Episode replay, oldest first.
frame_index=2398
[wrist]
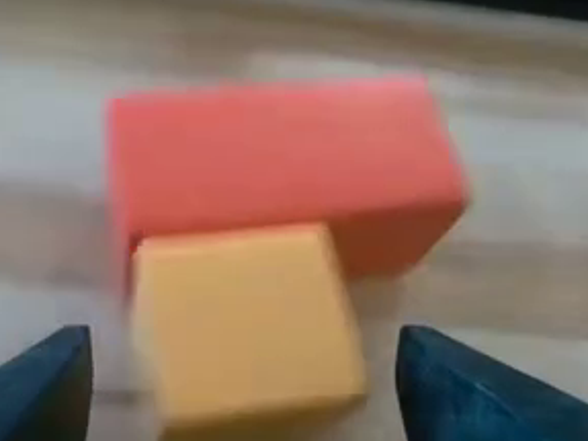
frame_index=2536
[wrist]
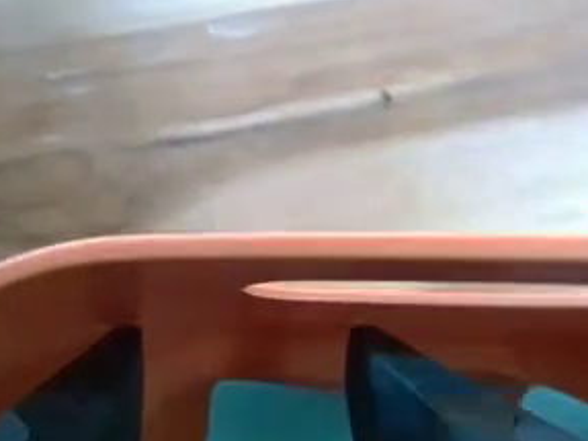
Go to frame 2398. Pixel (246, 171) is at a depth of 0.116 m.
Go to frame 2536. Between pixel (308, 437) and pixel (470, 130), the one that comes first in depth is pixel (308, 437).
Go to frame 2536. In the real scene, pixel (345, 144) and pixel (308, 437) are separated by 0.067 m, point to point.
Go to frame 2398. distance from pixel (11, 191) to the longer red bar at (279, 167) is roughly 0.060 m
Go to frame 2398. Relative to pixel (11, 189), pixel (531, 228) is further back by 0.029 m.
